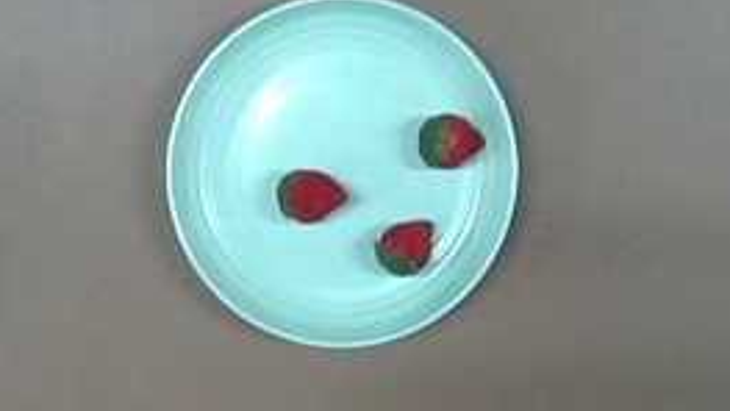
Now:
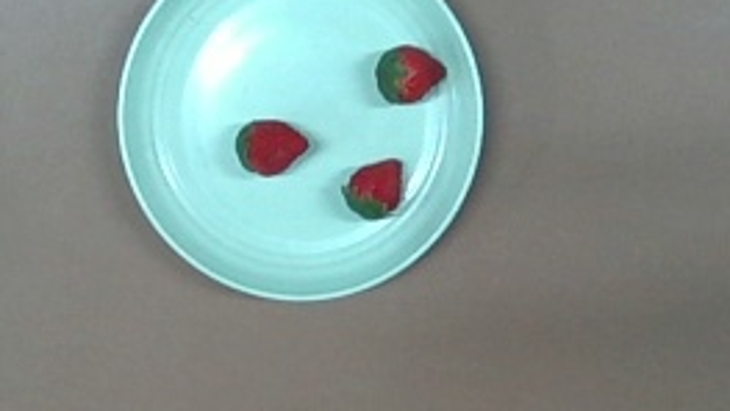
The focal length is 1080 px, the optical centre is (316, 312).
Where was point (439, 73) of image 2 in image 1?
[479, 144]
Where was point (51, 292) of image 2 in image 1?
[80, 312]
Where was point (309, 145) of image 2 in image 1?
[347, 198]
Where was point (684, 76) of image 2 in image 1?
[709, 171]
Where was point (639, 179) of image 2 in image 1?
[657, 263]
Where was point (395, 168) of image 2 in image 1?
[427, 229]
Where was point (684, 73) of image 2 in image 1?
[709, 168]
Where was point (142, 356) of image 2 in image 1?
[161, 384]
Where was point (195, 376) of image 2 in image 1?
[210, 408]
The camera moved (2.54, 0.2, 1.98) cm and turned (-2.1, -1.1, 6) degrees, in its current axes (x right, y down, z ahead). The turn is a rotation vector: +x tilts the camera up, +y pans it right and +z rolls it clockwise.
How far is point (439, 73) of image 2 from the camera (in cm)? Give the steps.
Same point in image 1: (479, 144)
Lens distortion: small
With the camera's turn undone = (479, 144) rotated by (2.1, 1.1, -6) degrees = (481, 85)
Shift in x = 481 − 439 = 42 px
Pixels from centre = 481 − 316 = 165 px
Depth = (focal length × move right − pixels from centre × move ahead) ÷ shift = (1080 × 2.54 − 165 × 1.98) ÷ 42 = (2743.2 − 326.7) ÷ 42 = 2416.5 ÷ 42 = 57.5 cm
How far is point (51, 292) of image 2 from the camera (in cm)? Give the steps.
Same point in image 1: (80, 312)
Lens distortion: small
With the camera's turn undone = (80, 312) rotated by (2.1, 1.1, -6) degrees = (101, 296)
Shift in x = 101 − 51 = 50 px
Pixels from centre = 101 − 316 = -215 px
Depth = (focal length × move right − pixels from centre × move ahead) ÷ shift = (1080 × 2.54 − (-215) × 1.98) ÷ 50 = (2743.2 − (-425.7)) ÷ 50 = 3168.9 ÷ 50 = 63.4 cm
